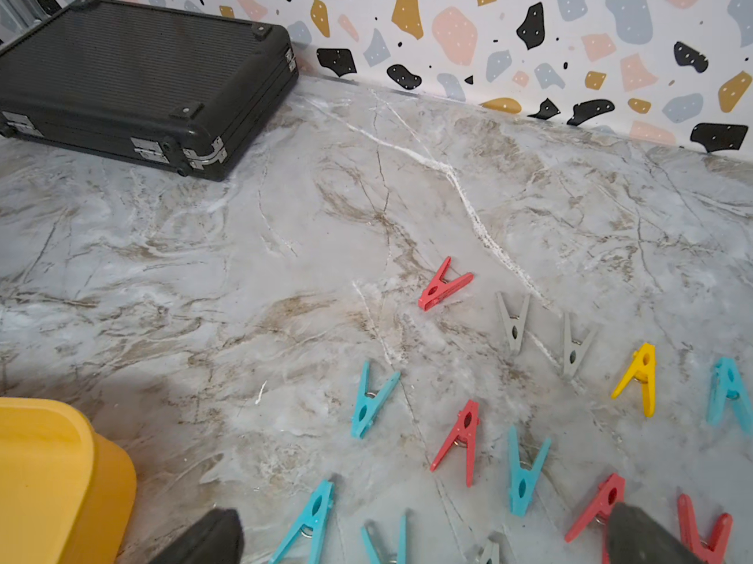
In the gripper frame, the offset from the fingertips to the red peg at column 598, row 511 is 11.2 cm to the right, 14.0 cm down and 11.2 cm forward.
